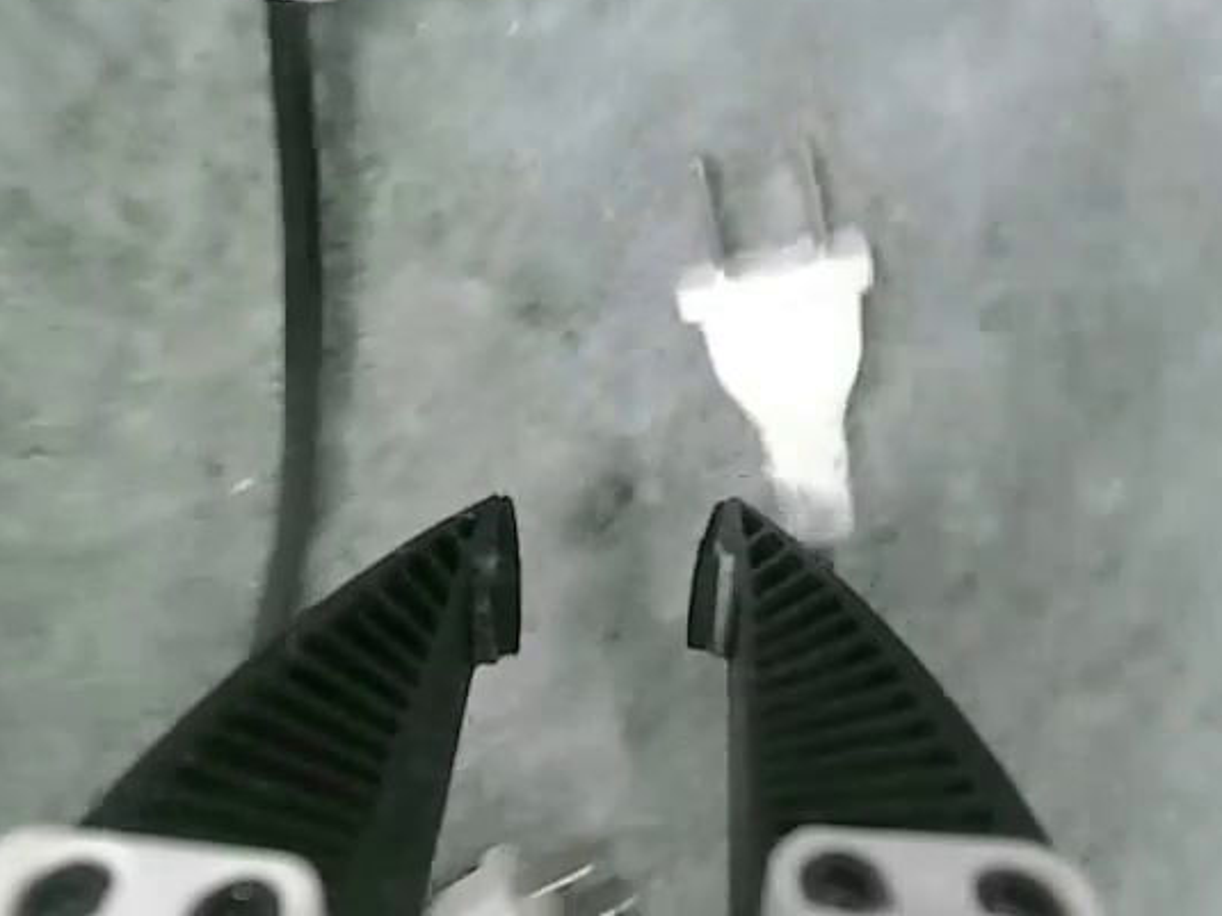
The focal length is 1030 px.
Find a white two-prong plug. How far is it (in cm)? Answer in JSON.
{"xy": [777, 311], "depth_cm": 14.7}
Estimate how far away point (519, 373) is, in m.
0.151
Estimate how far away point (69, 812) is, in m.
0.189
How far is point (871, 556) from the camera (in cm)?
16.8
